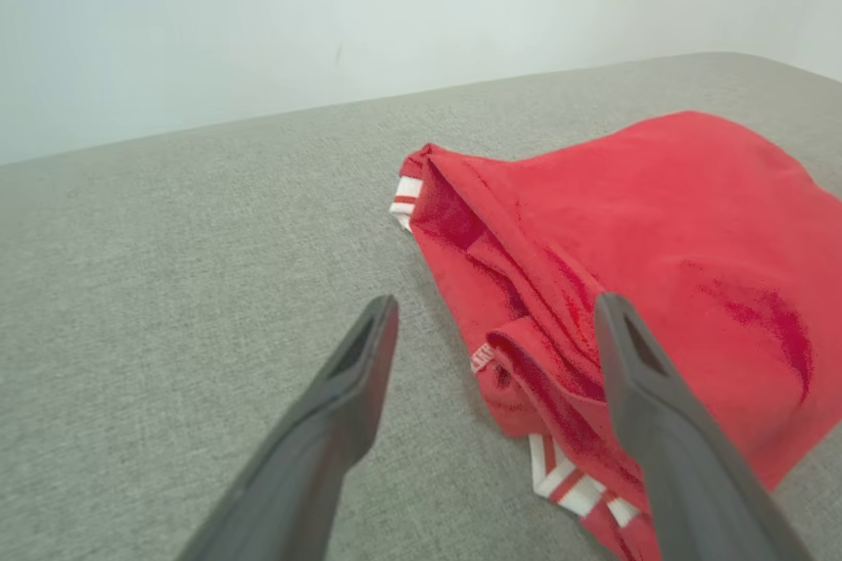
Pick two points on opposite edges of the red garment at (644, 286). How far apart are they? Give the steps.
True span ≈ 15.4 cm
Edges: (523, 160), (805, 453)
Apparent span = √((805 - 523)² + (453 - 160)²) = 407 px
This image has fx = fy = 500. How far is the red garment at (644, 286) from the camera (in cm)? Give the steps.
Depth = focal length × true span / apparent span = 500 × 15.4 / 407 = 18.9 cm
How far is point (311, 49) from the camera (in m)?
0.529
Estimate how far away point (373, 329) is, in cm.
9.6
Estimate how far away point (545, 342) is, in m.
0.154
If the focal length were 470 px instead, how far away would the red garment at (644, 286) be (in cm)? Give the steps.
Depth = focal length × true span / apparent span = 470 × 15.4 / 407 = 17.8 cm
